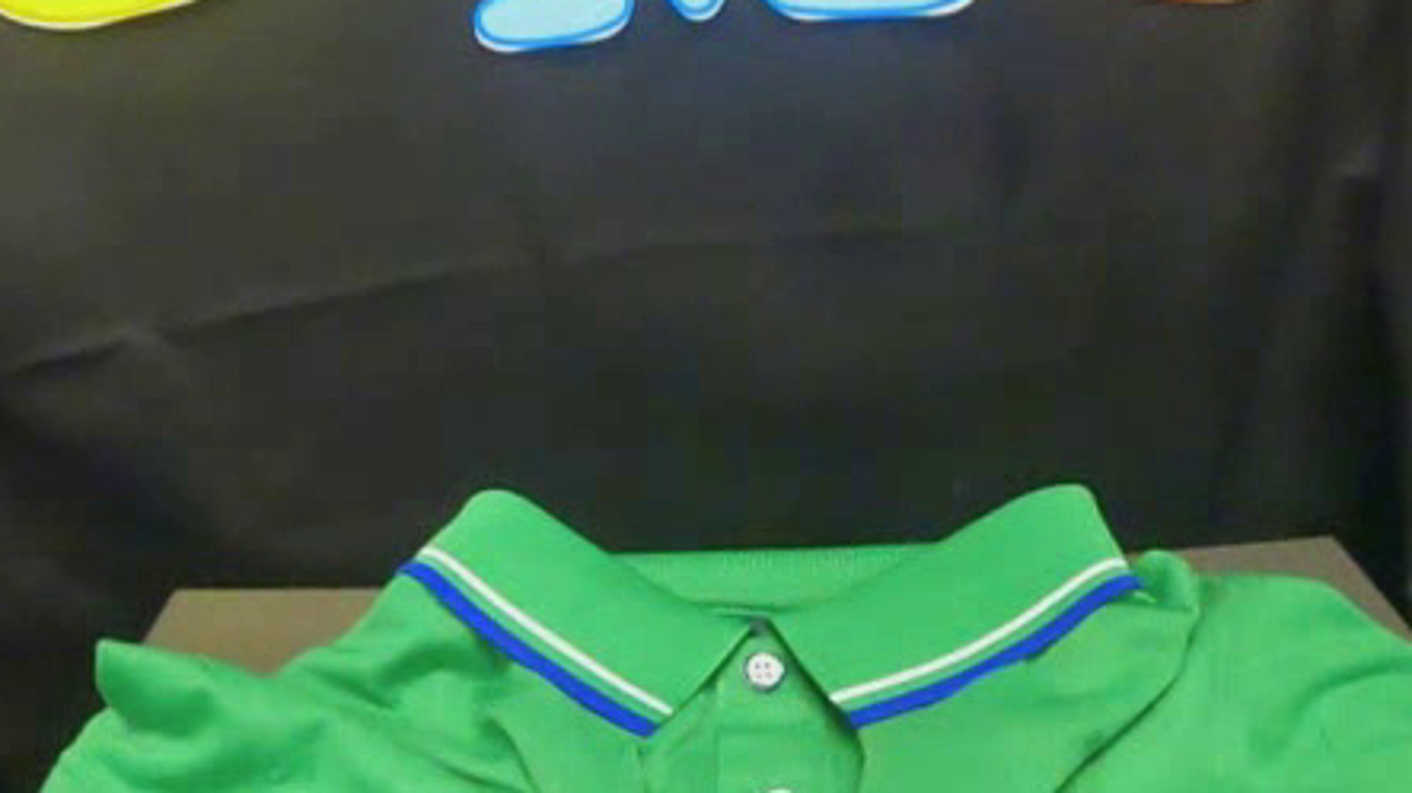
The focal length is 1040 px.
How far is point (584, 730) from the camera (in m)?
0.234
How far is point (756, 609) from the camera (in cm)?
28.3
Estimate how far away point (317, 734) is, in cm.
23.2
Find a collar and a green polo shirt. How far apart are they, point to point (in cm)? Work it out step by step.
Collar: at (903, 622), depth ≈ 24.6 cm
Green polo shirt: at (690, 772), depth ≈ 22.2 cm
Offset in the image plane ≈ 6.1 cm
Depth offset = 24.6 − 22.2 = 2.4 cm
Total distance = √(offset in the image plane² + depth offset²) = √(6.1² + 2.4²) = 6.6 cm
